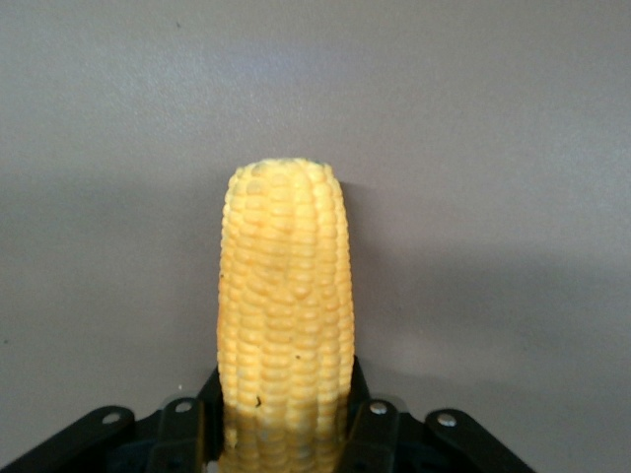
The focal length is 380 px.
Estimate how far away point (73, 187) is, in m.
0.151
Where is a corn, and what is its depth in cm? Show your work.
Position in the image: (286, 325)
Edge pixels: (219, 315), (353, 315)
Size in the image = 353 - 219 = 134 px
Actual size ≈ 4.2 cm
Depth = focal length * actual size / size in the image = 380 * 4.2 / 134 = 11.9 cm
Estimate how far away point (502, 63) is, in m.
0.135
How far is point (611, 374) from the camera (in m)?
0.147
